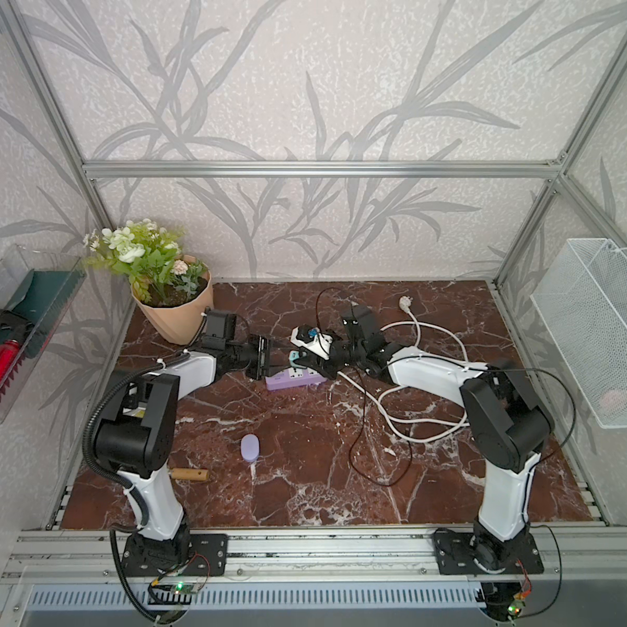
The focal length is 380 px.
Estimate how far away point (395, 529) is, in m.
0.782
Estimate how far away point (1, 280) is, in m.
0.725
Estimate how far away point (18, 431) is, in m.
0.774
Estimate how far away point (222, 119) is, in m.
0.888
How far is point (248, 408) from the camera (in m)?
0.953
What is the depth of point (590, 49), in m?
0.784
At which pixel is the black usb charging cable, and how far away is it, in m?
(401, 482), 0.843 m
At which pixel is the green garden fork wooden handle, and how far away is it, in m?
(187, 474), 0.832 m
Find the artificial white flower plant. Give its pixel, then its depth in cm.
(148, 253), 88.7 cm
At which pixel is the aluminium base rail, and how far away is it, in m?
(588, 555), 0.763 m
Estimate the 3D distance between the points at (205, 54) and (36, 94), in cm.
36.7
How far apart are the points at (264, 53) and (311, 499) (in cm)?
93.5
